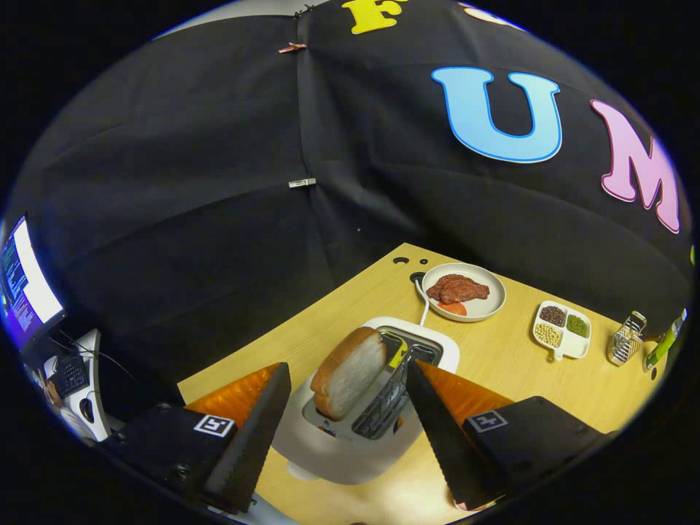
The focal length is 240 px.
Would you say point (x=240, y=299) is behind the round white plate located at (x=490, y=310), depth-wise, from the camera's view? Yes
Tell me how far it is between the white toaster located at (x=364, y=408) and point (x=280, y=202). (Unit: m) 0.75
How far are the round white plate located at (x=490, y=310) and point (x=502, y=349) from each other? (Unit: m) 0.12
In the actual world, point (x=326, y=316) is how far from the tomato slice located at (x=453, y=308)? (Unit: m) 0.27
Distance from camera: which is greater, the white toaster located at (x=364, y=408) or the tomato slice located at (x=453, y=308)? tomato slice
What's the z-distance of point (x=403, y=239) from the camera? (Unit: m) 0.81
What's the 3D distance point (x=268, y=357) to point (x=240, y=299)? (Unit: m) 0.43
